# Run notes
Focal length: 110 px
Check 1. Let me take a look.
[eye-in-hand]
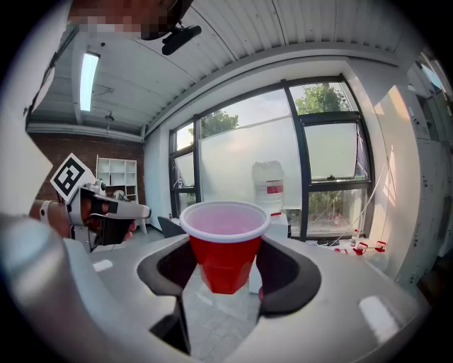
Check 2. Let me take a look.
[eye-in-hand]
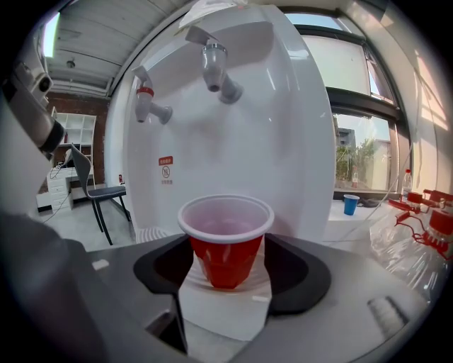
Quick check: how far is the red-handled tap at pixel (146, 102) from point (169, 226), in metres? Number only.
0.19

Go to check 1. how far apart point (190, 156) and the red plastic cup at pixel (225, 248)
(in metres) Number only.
2.27

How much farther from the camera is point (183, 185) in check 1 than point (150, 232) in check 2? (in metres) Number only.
2.14

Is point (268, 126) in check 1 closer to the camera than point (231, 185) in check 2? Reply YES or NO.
NO

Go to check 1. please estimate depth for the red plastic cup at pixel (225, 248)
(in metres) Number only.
0.06

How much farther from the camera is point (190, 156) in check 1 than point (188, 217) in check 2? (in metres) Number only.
2.06

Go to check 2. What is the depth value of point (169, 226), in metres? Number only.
0.16

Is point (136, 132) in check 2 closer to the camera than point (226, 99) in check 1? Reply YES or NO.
YES

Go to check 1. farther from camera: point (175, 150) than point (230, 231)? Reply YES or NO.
YES

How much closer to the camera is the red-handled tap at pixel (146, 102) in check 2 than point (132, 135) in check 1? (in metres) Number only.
2.03

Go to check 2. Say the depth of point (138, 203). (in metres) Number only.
0.16

